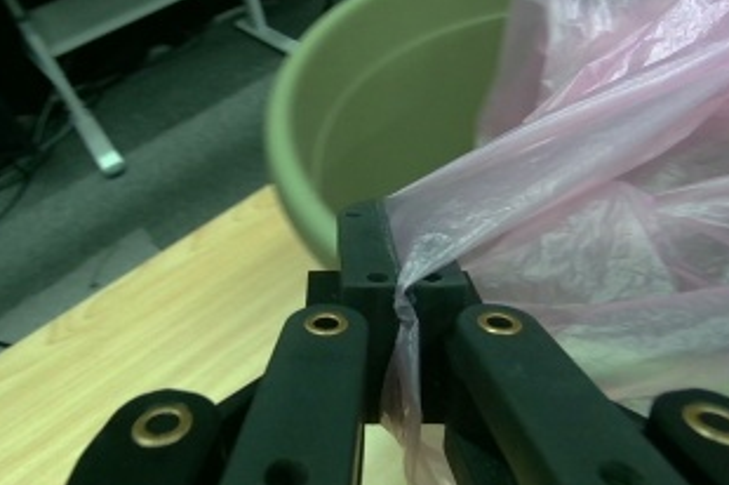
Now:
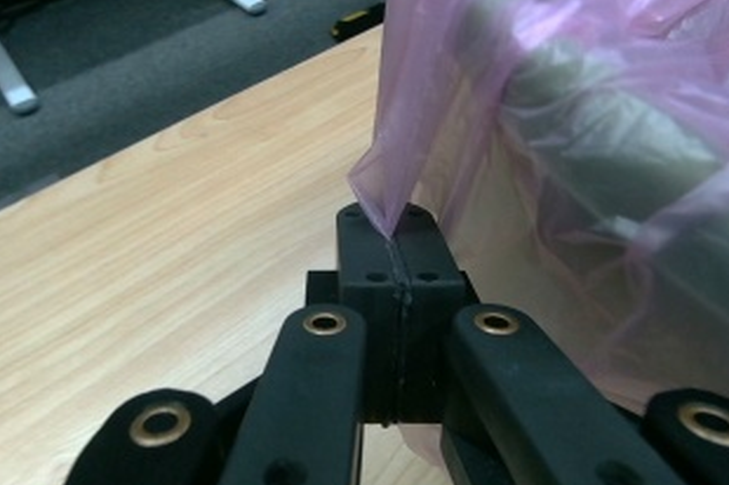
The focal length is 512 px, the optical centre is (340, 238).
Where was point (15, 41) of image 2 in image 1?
[103, 111]
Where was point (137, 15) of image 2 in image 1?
[206, 77]
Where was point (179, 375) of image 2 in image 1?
hidden
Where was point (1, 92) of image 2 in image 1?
[94, 159]
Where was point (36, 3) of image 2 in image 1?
[119, 76]
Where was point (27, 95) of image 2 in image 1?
[115, 159]
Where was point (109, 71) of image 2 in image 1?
[184, 131]
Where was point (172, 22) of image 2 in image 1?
[237, 80]
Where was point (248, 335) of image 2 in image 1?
hidden
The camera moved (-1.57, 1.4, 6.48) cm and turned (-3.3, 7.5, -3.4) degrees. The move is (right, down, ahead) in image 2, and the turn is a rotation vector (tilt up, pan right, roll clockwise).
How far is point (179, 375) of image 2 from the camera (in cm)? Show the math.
Same point in image 1: hidden, so can't triangulate
Depth ≈ 24.3 cm
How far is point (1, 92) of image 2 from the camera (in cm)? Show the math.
Same point in image 1: (94, 159)
Lens distortion: small
Without the rotation = (94, 159) rotated by (3.3, -7.5, 3.4) degrees = (8, 103)
Shift in y = 103 − 92 = 11 px
Pixels from centre = 103 − 238 = -135 px
Depth = (focal length × move down − pixels from centre × move ahead) ÷ shift = (512 × 1.4 − (-135) × 6.48) ÷ 11 = (716.8 − (-874.8)) ÷ 11 = 1591.6 ÷ 11 = 144.7 cm
